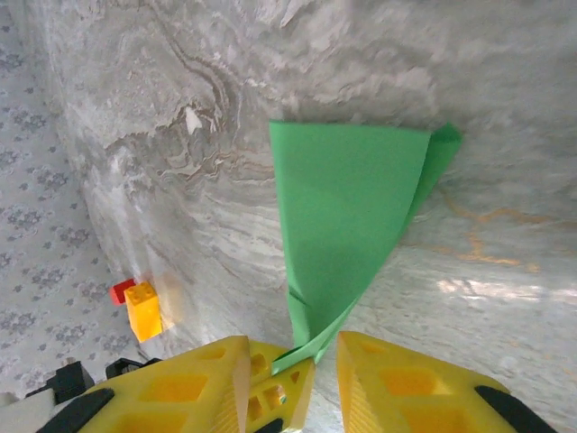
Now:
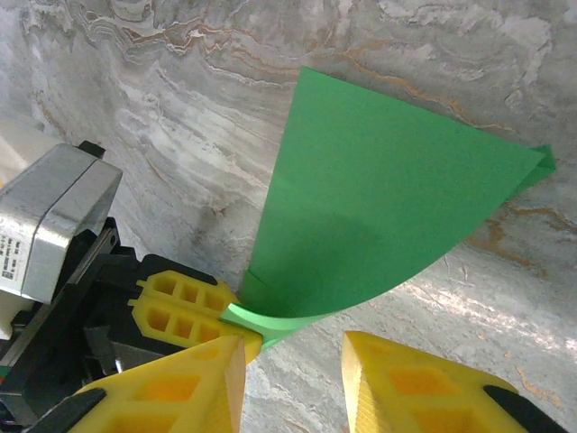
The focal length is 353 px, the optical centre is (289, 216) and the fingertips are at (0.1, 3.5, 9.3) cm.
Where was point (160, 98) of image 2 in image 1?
[213, 214]
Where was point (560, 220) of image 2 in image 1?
[517, 215]
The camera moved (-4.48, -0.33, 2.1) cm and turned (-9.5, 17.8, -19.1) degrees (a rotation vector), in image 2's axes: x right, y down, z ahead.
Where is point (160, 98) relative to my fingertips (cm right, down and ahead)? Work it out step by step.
In image 1: (213, 214)
Lens distortion: small
Corrected for the turn = (213, 214) rotated by (9.5, -17.8, 19.1) degrees = (101, 103)
Shift in x = 101 − 160 = -59 px
Pixels from centre = 101 − 289 = -188 px
Depth = (focal length × move right − pixels from centre × move ahead) / shift = (353 × (-4.48) − (-188) × 2.1) / (-59) = (-1581.44 − (-394.8)) / (-59) = -1186.64 / (-59) = 20.1 cm
Right of the camera = (x − centre x) × depth / focal length = (160 − 289) × 20.1 / 353 = -7.3 cm
Down from the camera = (y − centre y) × depth / focal length = (98 − 216) × 20.1 / 353 = -6.7 cm
Offset = (right, down, depth) − fingertips = (-7.3, -6.7, 20.1) − (0.1, 3.5, 9.3) = (-7.4, -10.2, 10.8) cm
Between the fingers? no
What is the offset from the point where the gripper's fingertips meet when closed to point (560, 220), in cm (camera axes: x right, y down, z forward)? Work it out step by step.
In image 1: (517, 215)
Lens distortion: small
Corrected for the turn = (517, 215) rotated by (9.5, -17.8, 19.1) degrees = (384, 209)
Shift in x = 384 − 560 = -176 px
Pixels from centre = 384 − 289 = 95 px
Depth = (focal length × move right − pixels from centre × move ahead) / shift = (353 × (-4.48) − 95 × 2.1) / (-176) = (-1581.44 − 199.5) / (-176) = -1780.94 / (-176) = 10.1 cm
Right of the camera = (x − centre x) × depth / focal length = (560 − 289) × 10.1 / 353 = 7.8 cm
Down from the camera = (y − centre y) × depth / focal length = (220 − 216) × 10.1 / 353 = 0.1 cm
Offset = (right, down, depth) − fingertips = (7.8, 0.1, 10.1) − (0.1, 3.5, 9.3) = (7.7, -3.4, 0.8) cm
Between the fingers? no
